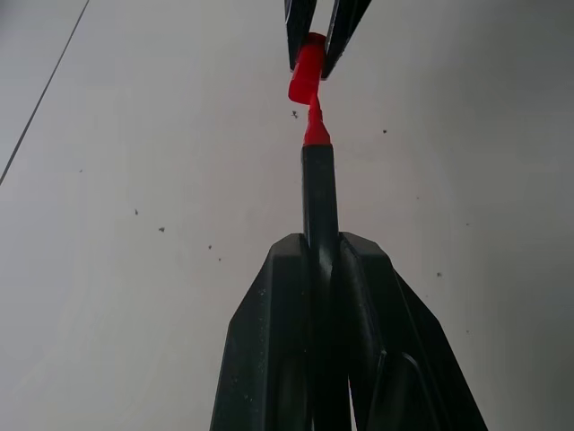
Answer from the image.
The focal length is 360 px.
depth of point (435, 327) 65 mm
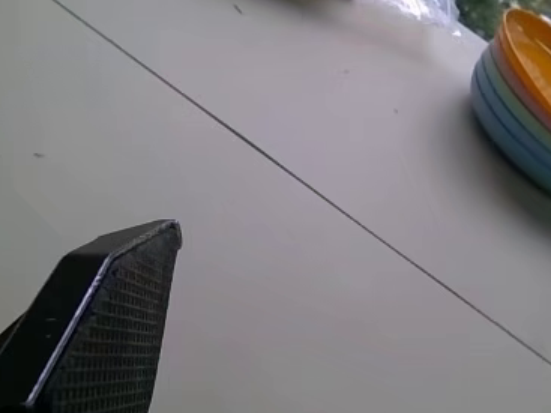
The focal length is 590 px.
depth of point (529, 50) 546 mm
